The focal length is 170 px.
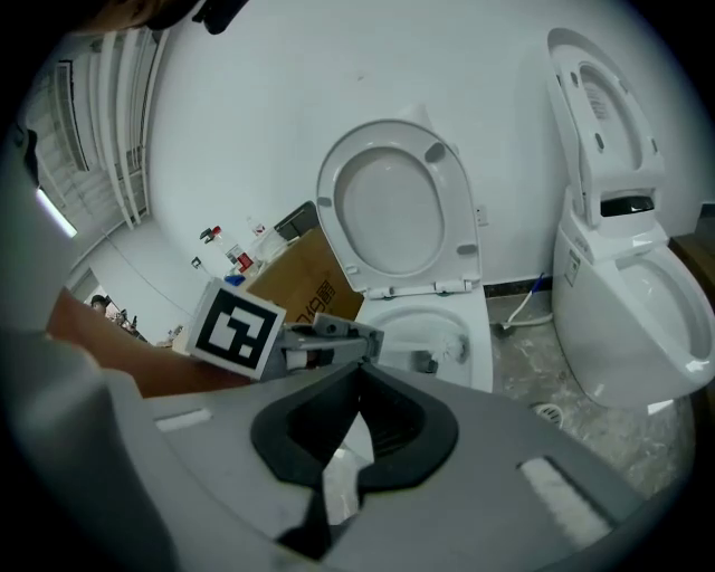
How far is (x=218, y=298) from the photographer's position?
105mm

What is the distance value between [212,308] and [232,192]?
1.166 m

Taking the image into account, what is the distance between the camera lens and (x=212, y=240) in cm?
132.6

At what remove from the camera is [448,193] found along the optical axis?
0.269 metres

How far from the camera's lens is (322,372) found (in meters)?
0.089

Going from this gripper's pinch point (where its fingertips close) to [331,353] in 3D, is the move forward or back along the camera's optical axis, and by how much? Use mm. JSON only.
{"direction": "forward", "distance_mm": 64}

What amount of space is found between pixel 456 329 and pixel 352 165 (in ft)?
1.518

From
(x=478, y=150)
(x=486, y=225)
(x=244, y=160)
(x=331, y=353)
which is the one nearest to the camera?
(x=331, y=353)

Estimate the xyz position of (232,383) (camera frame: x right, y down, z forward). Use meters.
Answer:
(-0.103, 0.081, 0.105)

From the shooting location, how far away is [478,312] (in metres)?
0.330

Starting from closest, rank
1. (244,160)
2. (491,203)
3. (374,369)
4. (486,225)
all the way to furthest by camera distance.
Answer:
(374,369) → (491,203) → (486,225) → (244,160)

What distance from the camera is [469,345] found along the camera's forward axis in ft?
0.967

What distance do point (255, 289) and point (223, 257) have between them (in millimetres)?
1547

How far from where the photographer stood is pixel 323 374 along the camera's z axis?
8.6 centimetres

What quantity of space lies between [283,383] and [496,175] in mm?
718

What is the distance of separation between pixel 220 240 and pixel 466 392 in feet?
2.356

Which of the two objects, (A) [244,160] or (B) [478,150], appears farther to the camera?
(A) [244,160]

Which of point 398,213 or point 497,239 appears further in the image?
point 497,239

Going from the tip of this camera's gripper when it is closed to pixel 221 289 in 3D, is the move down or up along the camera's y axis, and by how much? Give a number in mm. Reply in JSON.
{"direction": "up", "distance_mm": 48}

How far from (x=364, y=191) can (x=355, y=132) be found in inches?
4.93

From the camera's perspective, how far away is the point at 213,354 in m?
0.096

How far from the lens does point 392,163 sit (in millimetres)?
290

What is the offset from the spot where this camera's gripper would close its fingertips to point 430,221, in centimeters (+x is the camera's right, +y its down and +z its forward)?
(15.3, -18.2, 22.1)

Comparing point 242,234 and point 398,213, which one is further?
point 242,234

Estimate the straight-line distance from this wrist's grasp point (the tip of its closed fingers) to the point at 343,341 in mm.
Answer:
79

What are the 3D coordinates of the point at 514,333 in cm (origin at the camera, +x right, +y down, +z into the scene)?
(63.2, 20.7, 53.7)

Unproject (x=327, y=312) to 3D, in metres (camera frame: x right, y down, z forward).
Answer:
(-0.131, 0.115, 0.658)
